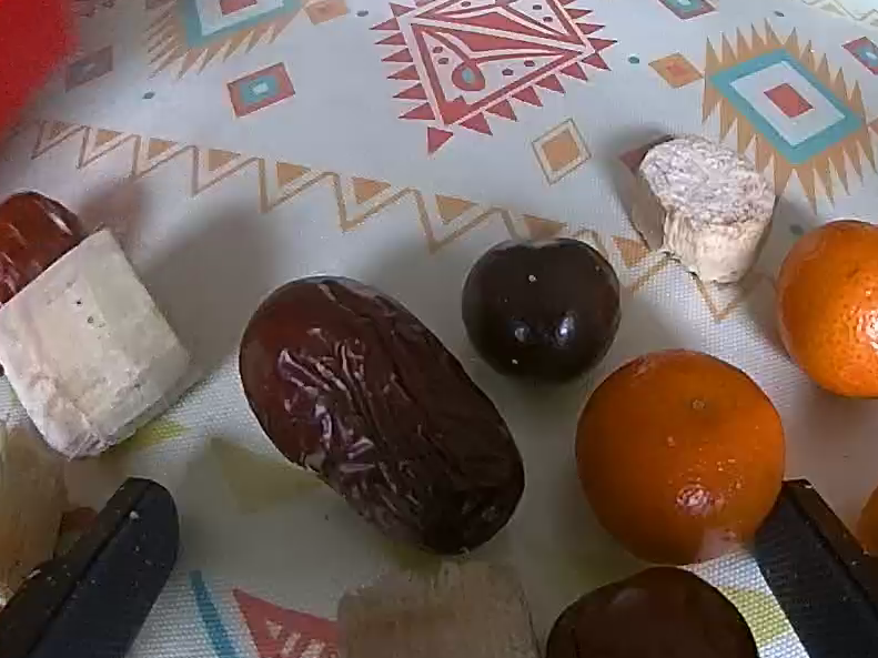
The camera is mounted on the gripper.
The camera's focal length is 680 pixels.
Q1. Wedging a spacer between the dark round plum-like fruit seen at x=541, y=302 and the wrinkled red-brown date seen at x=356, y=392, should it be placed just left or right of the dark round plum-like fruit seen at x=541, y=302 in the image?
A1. Left.

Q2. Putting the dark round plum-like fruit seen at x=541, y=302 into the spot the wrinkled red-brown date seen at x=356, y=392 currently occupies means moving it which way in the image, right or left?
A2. Left.

